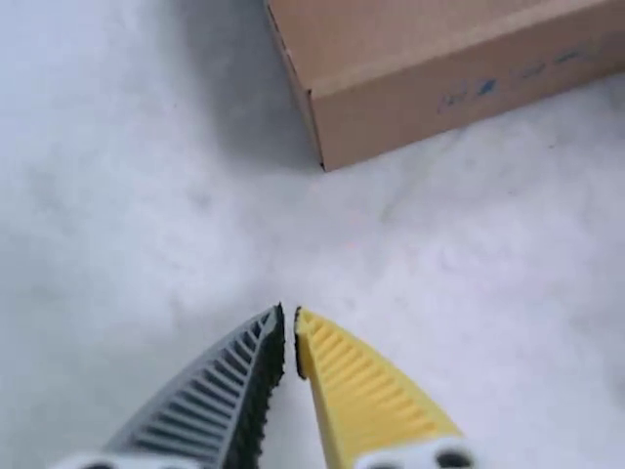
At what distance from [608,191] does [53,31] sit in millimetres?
207

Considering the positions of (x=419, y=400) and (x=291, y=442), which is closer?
(x=419, y=400)

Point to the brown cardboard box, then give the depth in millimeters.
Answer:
(419, 87), 108 millimeters

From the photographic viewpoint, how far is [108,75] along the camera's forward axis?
0.533 ft

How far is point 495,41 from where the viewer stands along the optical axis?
9.7 cm

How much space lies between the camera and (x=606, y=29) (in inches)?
4.25

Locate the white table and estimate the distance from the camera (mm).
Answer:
(118, 194), 154 mm

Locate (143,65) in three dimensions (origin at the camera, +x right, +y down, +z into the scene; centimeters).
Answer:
(-6.2, -6.2, 16.2)

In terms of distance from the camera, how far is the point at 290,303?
14.3 cm

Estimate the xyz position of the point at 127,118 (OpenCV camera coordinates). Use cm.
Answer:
(-6.7, -4.2, 15.9)

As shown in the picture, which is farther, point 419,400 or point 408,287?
point 408,287

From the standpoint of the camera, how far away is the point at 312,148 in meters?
0.152

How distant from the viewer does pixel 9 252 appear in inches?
5.99

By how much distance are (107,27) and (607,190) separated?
0.186 m

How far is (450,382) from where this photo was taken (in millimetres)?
137

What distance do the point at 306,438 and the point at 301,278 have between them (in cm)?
4.9

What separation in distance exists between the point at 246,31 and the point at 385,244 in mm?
93

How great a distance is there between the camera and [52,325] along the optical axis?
147mm

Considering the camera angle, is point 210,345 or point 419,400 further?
point 210,345
